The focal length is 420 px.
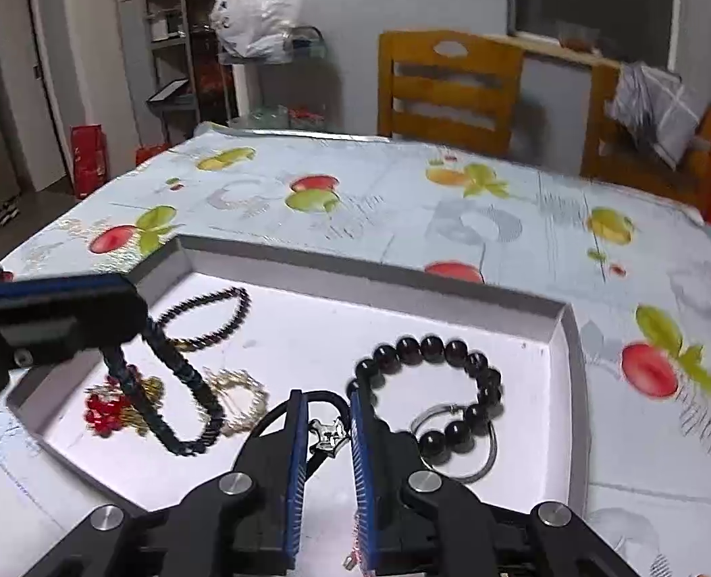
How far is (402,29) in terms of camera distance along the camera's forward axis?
1084 millimetres

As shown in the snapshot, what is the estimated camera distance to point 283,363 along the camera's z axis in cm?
24.9

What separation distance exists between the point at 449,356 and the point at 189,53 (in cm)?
250.2

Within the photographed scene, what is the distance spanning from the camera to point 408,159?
518 millimetres

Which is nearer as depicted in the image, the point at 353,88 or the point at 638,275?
the point at 638,275

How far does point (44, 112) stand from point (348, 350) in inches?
139.69

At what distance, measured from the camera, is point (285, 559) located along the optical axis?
64 millimetres

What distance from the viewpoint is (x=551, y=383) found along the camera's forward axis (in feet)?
0.746

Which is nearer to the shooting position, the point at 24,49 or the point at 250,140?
the point at 250,140

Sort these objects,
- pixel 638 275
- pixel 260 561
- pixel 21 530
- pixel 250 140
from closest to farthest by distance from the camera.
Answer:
pixel 260 561
pixel 21 530
pixel 638 275
pixel 250 140

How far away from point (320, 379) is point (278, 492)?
161 mm

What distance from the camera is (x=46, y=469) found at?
176mm

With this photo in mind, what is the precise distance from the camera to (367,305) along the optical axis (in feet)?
0.933

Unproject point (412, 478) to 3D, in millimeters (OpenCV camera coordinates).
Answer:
(12, 39, 78)

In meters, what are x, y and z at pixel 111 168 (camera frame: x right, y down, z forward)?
(-1.443, -0.739, 2.110)

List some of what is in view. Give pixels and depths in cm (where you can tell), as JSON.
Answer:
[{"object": "thin silver bangle", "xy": [459, 449]}, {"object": "small silver pendant", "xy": [329, 436]}, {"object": "fruit-print cloth", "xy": [466, 212], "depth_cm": 40.7}]

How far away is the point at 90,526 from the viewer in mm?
56

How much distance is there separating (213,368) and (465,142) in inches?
40.93
